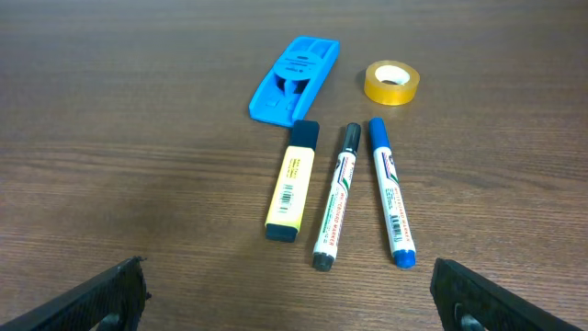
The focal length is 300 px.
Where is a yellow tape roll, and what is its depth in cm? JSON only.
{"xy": [395, 93], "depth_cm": 30.5}
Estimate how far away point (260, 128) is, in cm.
30.4
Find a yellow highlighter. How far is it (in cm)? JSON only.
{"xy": [287, 207], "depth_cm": 22.1}
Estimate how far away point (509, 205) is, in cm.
23.3
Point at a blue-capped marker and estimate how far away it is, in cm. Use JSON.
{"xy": [402, 248], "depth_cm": 20.0}
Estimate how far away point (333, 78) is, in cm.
35.0
